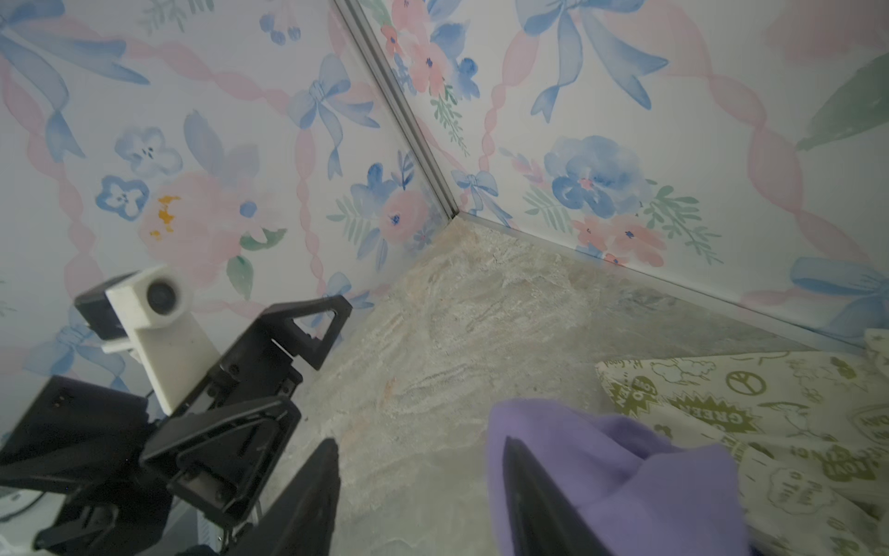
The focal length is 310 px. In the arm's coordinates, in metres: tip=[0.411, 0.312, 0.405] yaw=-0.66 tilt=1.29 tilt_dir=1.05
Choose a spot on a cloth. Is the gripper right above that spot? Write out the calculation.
Cloth: at (785, 400)
Where the gripper would land: below the image
Error right in the image ≈ 0.251 m
Error up in the image ≈ 0.112 m
Image right, in the arm's axes = (cos(yaw), sin(yaw)) = (cos(-0.66), sin(-0.66)) = (0.790, -0.613)
Image up, in the arm's axes = (-sin(yaw), cos(yaw)) = (0.613, 0.790)
Move = error right × image right + error up × image up = 0.251 × (0.790, -0.613) + 0.112 × (0.613, 0.790) = (0.267, -0.065) m
Goal = tip + move = (0.411, 0.312) + (0.267, -0.065) = (0.678, 0.247) m
Length of the move = √(0.267² + (-0.065)²) = 0.275 m
Lined up (within 0.02 m)? 0.275 ≥ 0.02, so no
